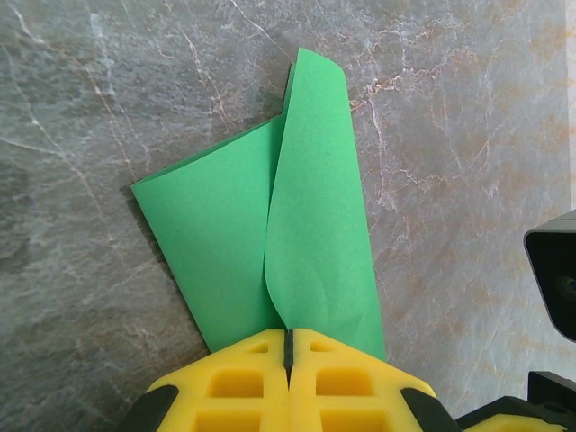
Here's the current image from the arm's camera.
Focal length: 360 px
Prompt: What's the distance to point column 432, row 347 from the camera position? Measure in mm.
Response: 170

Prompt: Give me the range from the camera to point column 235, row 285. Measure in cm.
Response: 8.5

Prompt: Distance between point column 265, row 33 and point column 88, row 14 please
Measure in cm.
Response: 4.6

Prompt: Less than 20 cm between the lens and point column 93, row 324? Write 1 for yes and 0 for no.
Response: 1

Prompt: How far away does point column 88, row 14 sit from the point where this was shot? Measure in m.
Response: 0.066

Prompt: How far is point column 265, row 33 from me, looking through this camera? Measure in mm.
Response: 97

